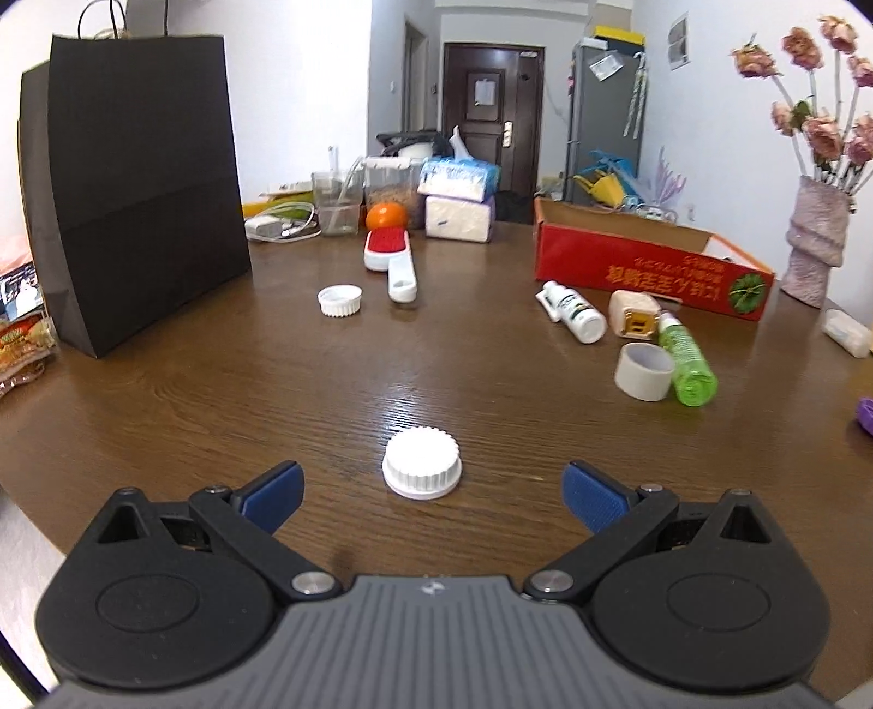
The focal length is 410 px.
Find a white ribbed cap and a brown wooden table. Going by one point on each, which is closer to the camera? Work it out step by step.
White ribbed cap: pixel (422, 462), depth ≈ 19.9 cm
Brown wooden table: pixel (219, 382), depth ≈ 27.8 cm
Compare the depths: 19.9 < 27.8
Answer: white ribbed cap
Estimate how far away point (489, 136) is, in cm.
426.0
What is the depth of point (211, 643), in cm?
4.0
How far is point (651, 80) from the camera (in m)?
2.127
